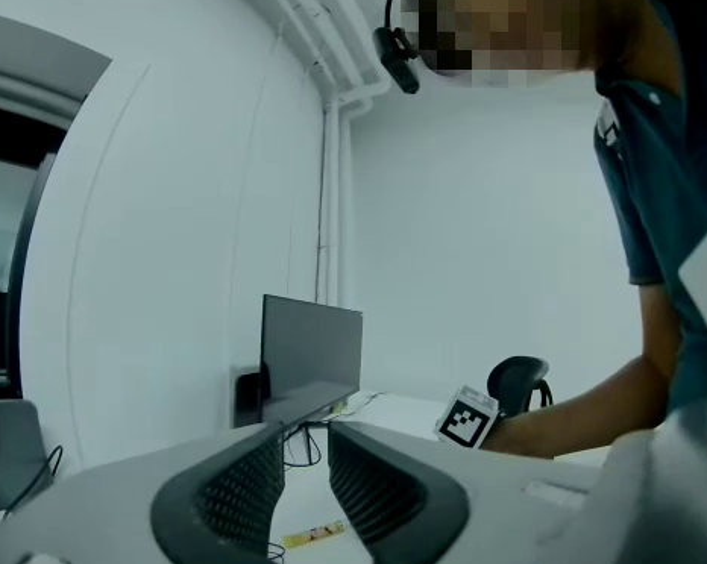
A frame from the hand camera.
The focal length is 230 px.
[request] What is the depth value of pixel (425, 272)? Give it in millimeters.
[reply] 1385 mm
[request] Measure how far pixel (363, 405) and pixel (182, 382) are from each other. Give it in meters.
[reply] 0.869 m
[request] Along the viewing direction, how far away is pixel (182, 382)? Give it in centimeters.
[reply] 45.4 cm
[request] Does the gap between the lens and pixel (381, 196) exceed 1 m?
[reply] yes
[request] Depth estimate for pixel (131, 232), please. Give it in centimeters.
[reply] 37.5 cm
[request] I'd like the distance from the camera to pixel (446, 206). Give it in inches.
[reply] 55.7 in
